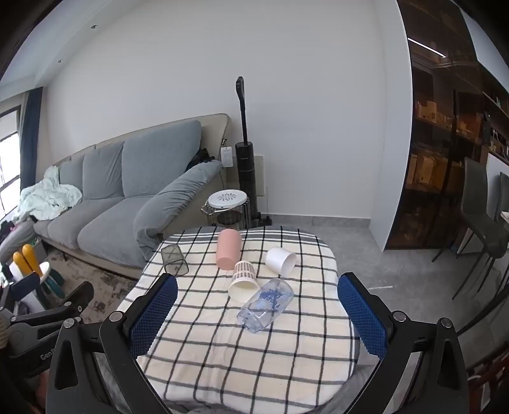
Q: Which of the white cup at pixel x=280, y=260 or the vacuum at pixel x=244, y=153 would a wiper moving upward from the image's bottom border reach sooner?
[A] the vacuum
[B] the white cup
A: [B]
Q: If you spun the picture half a turn, which of the white cup at pixel x=280, y=260 or the vacuum would sit higher in the frame?
[A] the white cup
[B] the vacuum
A: [A]
Q: Using a heat-style depth colormap where near is light and far is dark, would the pink cup at pixel x=228, y=239 or the white lid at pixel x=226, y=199 be the darker patch? Choose the white lid or the pink cup at pixel x=228, y=239.
[A] the pink cup
[B] the white lid
A: [B]
Q: If the camera faces along -z, as in OpenGL, which would have the smaller z coordinate, the white cup at pixel x=280, y=260 or the white lid?
[A] the white lid
[B] the white cup
A: [A]
